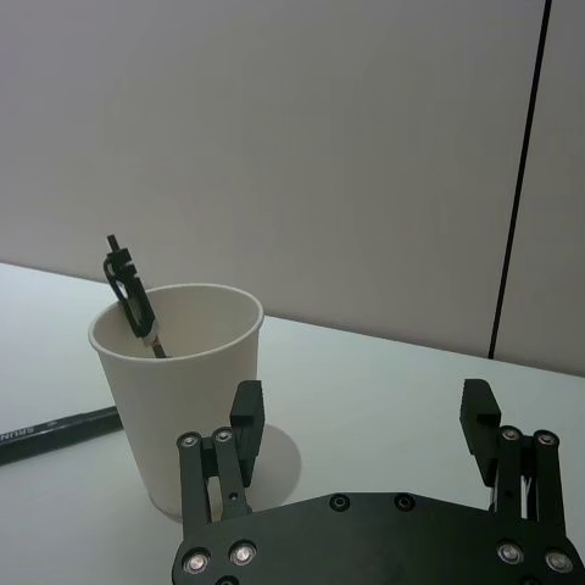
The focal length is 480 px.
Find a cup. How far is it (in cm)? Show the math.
Location: (173, 390)
Opposite edges: (122, 420), (256, 369)
Span in the image = √((256 - 122)² + (420 - 369)²) = 143 px
Actual span ≈ 7.2 cm
Distance from the camera = focal length × actual span / span in the image = 480 × 7.2 / 143 = 24.2 cm
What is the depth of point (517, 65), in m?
0.349
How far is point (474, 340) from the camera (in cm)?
44.8
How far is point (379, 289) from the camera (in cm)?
46.2
